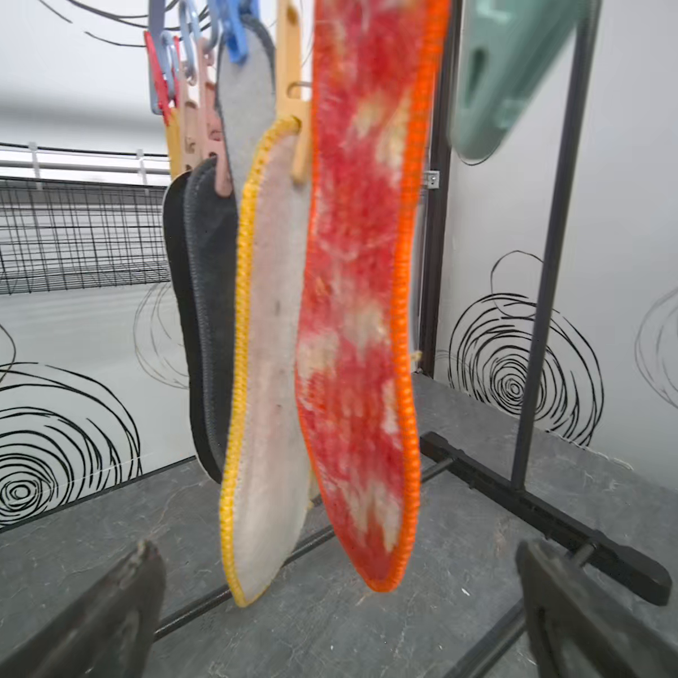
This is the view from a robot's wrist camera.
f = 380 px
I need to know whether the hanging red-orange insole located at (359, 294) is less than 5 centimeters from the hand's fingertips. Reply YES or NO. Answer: NO
